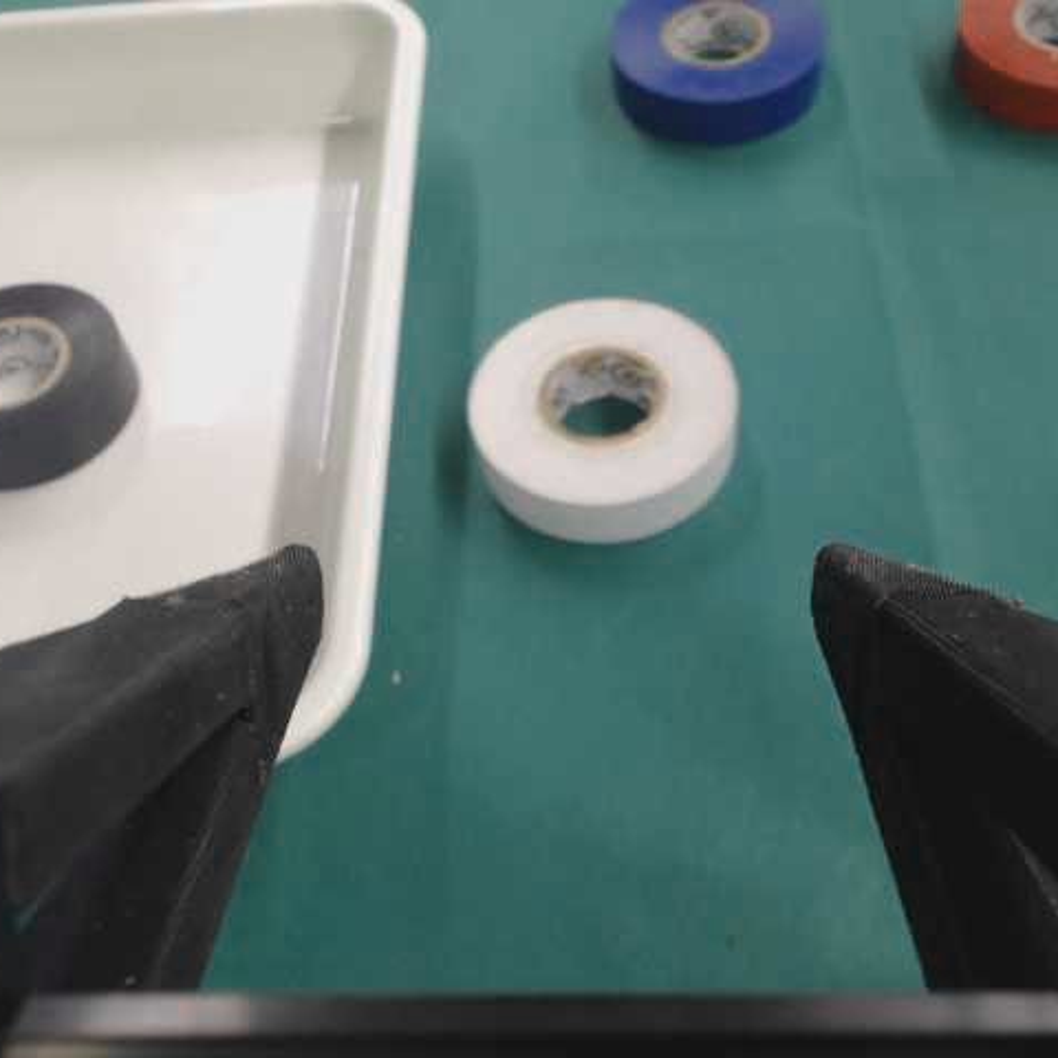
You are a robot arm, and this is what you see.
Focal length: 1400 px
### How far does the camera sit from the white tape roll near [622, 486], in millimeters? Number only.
376

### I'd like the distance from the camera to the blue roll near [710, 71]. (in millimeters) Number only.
475

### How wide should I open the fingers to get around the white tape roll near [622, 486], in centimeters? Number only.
7.4

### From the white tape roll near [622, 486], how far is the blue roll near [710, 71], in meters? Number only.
0.177

